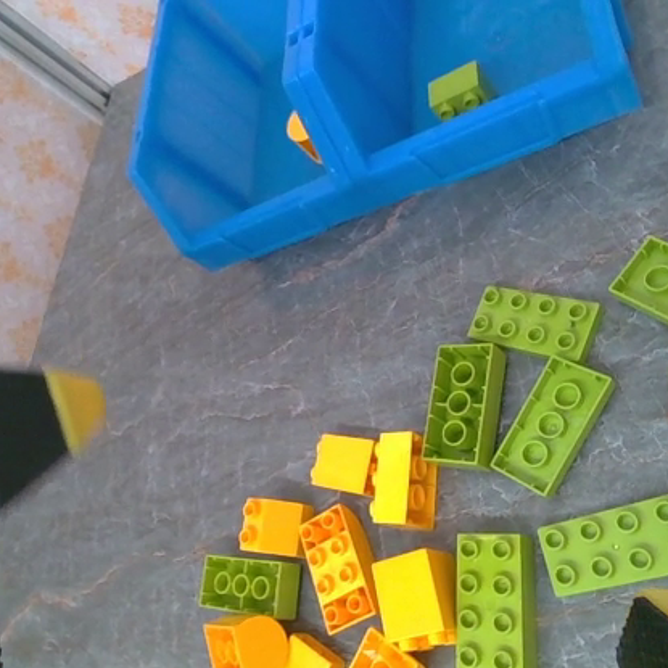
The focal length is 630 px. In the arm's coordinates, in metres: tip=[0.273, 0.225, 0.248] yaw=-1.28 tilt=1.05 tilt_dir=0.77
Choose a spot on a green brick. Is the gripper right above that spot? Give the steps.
Green brick: at (457, 90)
Spot straight below the gripper: (660, 642)
Error right in the image ≈ -0.036 m
Error up in the image ≈ 0.305 m
Image right, in the arm's axes = (cos(yaw), sin(yaw)) = (cos(-1.28), sin(-1.28)) = (0.287, -0.958)
Image up, in the arm's axes = (-sin(yaw), cos(yaw)) = (0.958, 0.287)
Move = error right × image right + error up × image up = -0.036 × (0.287, -0.958) + 0.305 × (0.958, 0.287) = (0.282, 0.122) m
Target = tip + move = (0.273, 0.225) + (0.282, 0.122) = (0.555, 0.347) m
Length of the move = √(0.282² + 0.122²) = 0.307 m
Lined up (within 0.02 m)? 0.307 ≥ 0.02, so no
